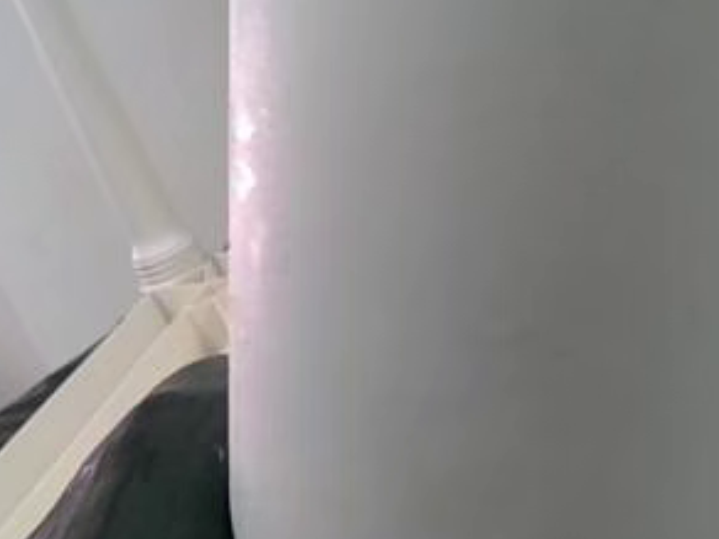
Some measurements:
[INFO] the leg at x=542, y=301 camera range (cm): 5.3
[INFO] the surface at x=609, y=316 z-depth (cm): 5.3
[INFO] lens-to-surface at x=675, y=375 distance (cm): 5.4
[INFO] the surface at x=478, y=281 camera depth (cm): 5.4
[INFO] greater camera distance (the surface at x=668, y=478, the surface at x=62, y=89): surface at x=62, y=89
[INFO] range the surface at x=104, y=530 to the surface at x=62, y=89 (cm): 61.2
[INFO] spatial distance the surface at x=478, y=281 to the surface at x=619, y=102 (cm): 1.2
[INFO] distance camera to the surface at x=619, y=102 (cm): 5.2
